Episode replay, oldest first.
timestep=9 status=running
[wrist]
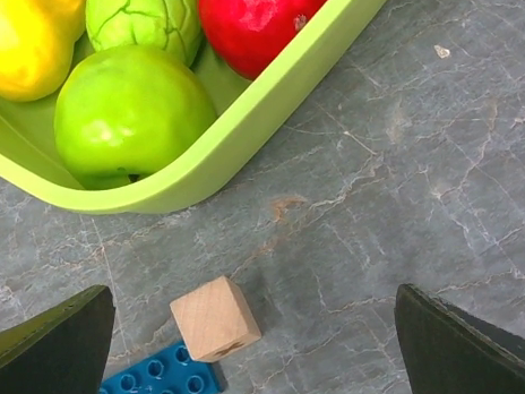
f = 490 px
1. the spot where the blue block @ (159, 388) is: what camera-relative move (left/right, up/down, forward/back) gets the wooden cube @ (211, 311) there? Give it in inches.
Left 1.1 inches, down 1.6 inches, forward 0.6 inches.
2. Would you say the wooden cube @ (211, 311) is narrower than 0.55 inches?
No.
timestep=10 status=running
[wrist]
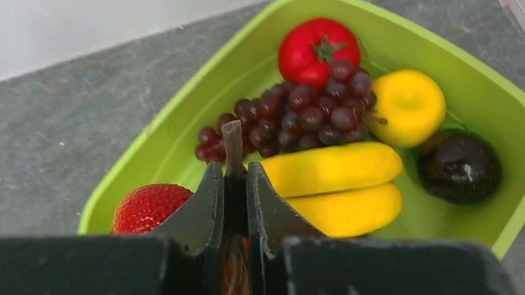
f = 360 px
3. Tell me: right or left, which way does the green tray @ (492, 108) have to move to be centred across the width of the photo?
Left.
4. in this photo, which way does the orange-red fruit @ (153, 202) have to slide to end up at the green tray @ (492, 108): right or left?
Right.
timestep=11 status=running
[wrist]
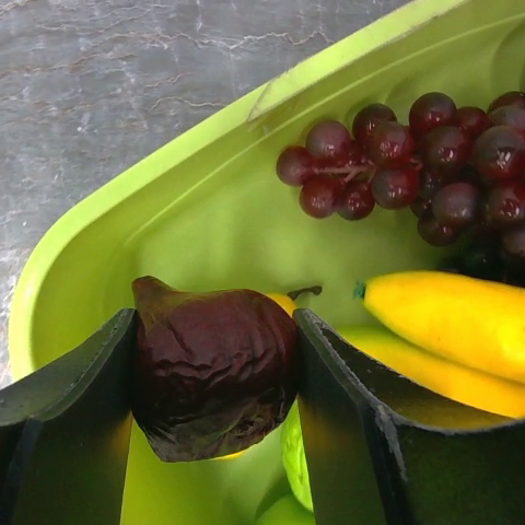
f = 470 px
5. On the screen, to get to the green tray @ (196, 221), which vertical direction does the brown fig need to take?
Up.
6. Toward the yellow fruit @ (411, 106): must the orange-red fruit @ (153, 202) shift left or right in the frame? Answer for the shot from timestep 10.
Right.
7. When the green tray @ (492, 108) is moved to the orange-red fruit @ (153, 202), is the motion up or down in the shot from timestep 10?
Down.
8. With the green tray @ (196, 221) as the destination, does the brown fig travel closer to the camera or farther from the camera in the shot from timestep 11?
Farther.
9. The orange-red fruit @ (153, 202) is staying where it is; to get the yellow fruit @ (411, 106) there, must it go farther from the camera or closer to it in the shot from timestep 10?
Closer.
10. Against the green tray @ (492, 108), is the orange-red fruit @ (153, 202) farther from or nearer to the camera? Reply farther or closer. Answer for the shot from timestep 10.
Closer.
